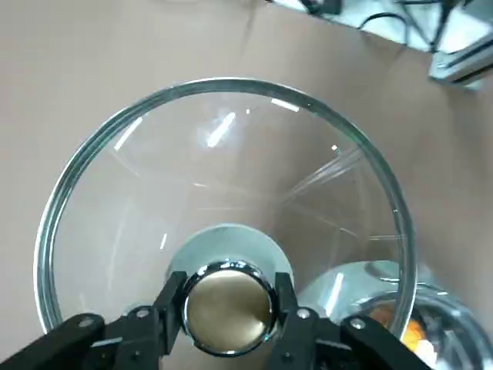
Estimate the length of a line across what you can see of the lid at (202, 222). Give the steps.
True span: about 23.4 cm
Opposite edges: (41, 222), (410, 222)
Apparent span = 410 - 41 = 369 px
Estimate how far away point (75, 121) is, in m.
0.457
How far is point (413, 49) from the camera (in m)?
0.475
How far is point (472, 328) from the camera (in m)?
0.370
